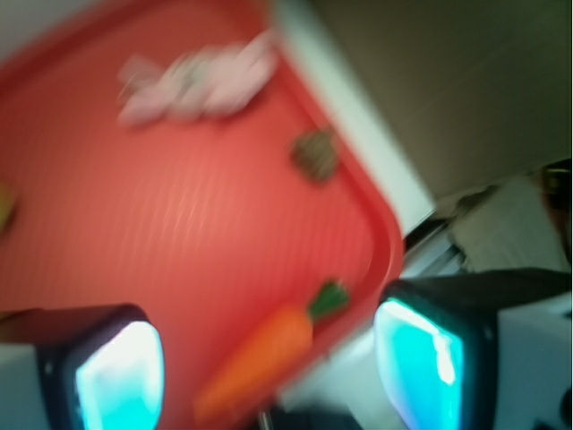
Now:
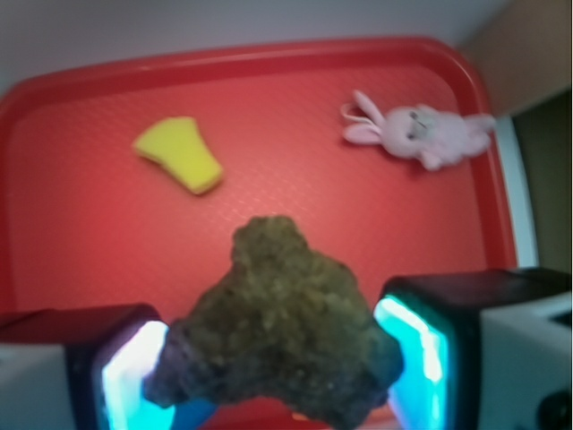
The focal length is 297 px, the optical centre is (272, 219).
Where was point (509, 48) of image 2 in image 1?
out of view
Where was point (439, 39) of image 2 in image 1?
out of view
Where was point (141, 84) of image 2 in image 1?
out of view
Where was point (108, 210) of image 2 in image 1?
out of view
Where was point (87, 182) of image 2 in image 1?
out of view
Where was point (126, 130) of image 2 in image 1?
out of view
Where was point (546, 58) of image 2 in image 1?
out of view
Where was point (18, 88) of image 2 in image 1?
out of view
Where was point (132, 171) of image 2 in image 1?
out of view
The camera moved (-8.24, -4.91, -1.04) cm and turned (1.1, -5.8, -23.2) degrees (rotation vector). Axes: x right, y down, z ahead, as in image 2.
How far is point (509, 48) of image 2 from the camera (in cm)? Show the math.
Match in image 1: out of view, so can't triangulate
Depth by eye ≈ 19.3 cm
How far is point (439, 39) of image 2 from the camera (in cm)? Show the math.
Match in image 1: out of view, so can't triangulate
Depth by eye ≈ 23.0 cm
